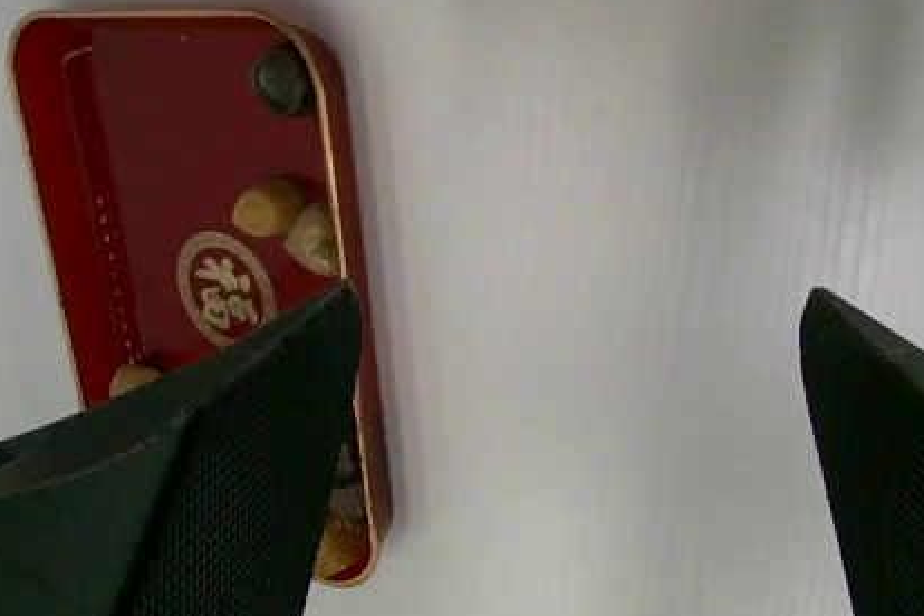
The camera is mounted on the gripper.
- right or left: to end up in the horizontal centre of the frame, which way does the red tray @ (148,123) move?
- Right
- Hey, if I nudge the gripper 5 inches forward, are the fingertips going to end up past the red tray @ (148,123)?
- No
